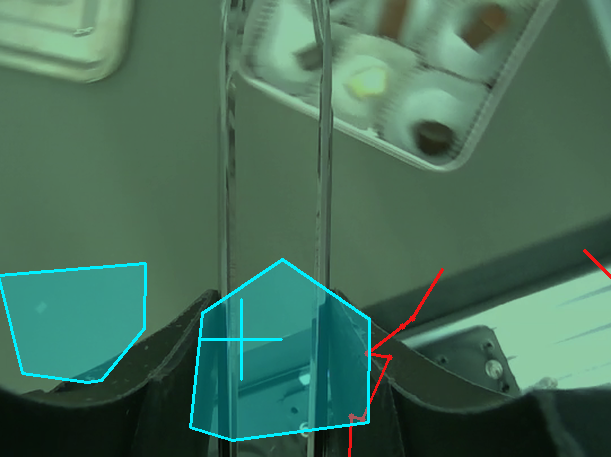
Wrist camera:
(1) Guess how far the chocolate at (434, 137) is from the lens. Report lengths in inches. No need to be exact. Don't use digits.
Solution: Fourteen inches.
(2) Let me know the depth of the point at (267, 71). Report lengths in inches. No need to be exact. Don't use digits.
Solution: Fourteen inches.
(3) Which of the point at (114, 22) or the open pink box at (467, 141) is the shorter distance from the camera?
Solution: The open pink box at (467, 141).
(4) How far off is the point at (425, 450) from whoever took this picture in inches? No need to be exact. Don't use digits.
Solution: Two inches.
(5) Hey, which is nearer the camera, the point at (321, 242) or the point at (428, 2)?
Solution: The point at (428, 2).
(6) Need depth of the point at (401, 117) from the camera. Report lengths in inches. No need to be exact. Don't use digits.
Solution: Fourteen inches.
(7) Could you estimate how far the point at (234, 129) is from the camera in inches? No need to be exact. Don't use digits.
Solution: Fifteen inches.
